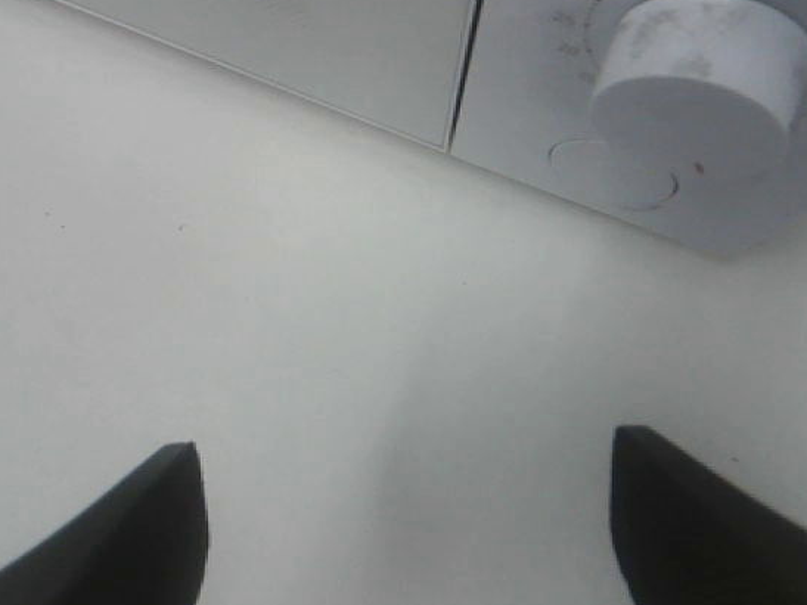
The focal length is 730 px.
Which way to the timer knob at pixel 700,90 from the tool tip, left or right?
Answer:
Right
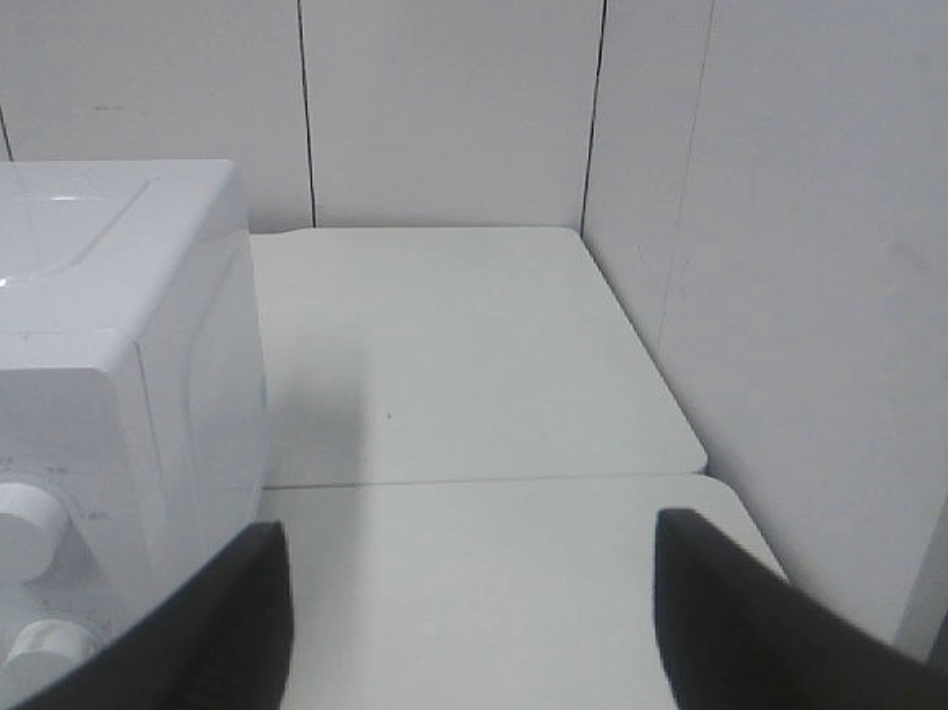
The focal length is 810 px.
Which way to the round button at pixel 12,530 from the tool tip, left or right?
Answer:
Left
